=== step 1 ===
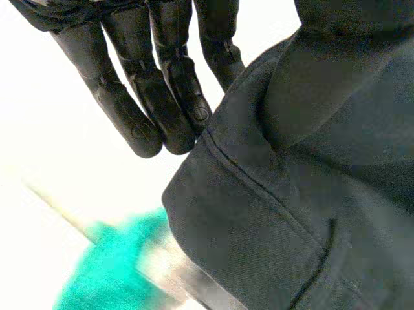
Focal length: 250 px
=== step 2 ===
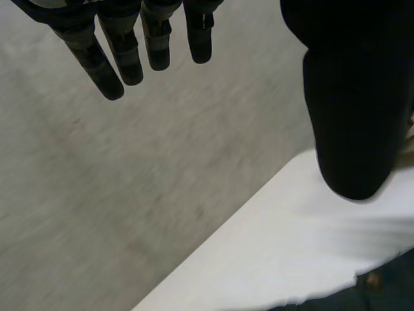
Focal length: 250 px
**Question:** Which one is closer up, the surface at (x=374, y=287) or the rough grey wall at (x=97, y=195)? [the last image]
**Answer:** The surface at (x=374, y=287) is in front.

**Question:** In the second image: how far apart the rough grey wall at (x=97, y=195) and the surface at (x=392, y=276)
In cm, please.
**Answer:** 55.4 cm

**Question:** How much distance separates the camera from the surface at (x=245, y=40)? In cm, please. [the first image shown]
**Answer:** 62.0 cm.

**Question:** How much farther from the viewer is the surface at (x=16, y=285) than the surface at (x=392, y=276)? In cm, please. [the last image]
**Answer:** Roughly 22.7 cm.

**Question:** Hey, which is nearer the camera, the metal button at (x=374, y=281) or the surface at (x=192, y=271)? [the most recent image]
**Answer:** I'd say the metal button at (x=374, y=281).

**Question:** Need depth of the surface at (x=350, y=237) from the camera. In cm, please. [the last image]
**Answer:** The surface at (x=350, y=237) sits about 38.2 cm away.

